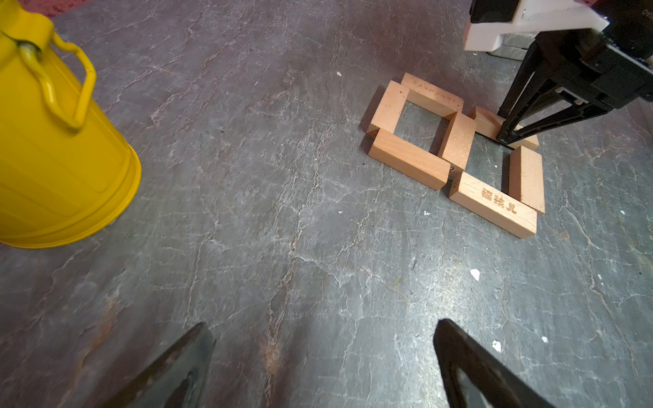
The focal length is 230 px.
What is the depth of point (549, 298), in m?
0.195
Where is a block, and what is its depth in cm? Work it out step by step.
Pixel: (477, 196)
Endpoints: (487, 220), (502, 192)
Span in the image = sqrt((502 - 487)^2 + (220 - 192)^2) = 32 px
True span: about 2.9 cm
Depth = focal length * true span / span in the image = 230 * 2.9 / 32 = 20.8 cm
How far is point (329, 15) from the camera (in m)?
0.330
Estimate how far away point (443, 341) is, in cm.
8.9
